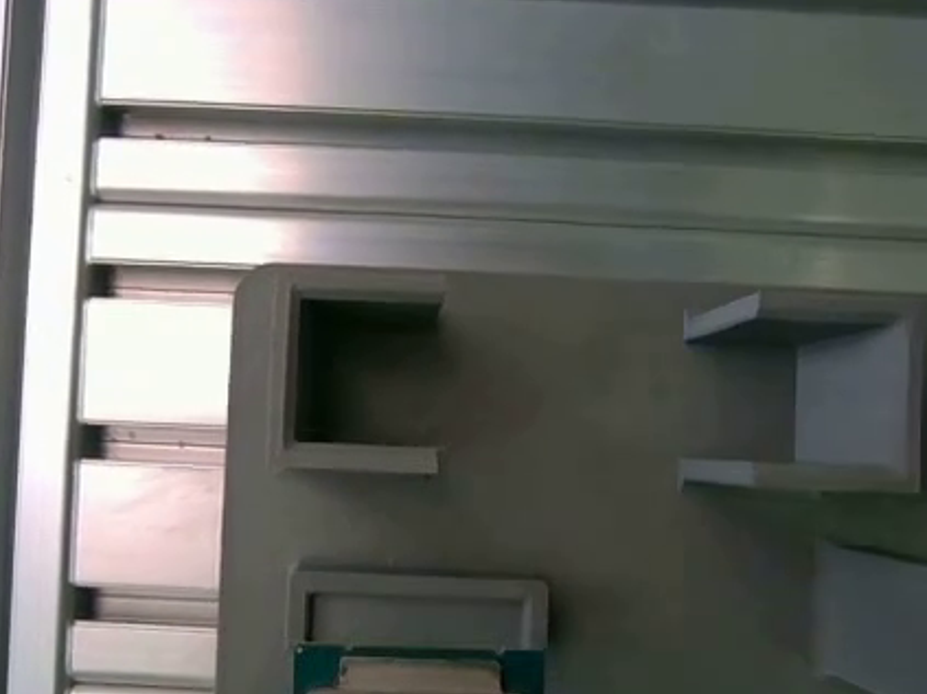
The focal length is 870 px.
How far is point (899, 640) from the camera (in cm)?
17.6
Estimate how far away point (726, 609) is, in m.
0.205
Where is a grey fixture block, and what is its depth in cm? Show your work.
Position in the image: (853, 349)
Endpoints: (799, 489), (805, 294)
Size in pixels = √((805 − 799)² + (489 − 294)²) = 195 px
Physical size ≈ 3.8 cm
Distance from the camera = focal length × physical size / size in pixels = 870 × 3.8 / 195 = 17.0 cm
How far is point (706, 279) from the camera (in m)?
0.215
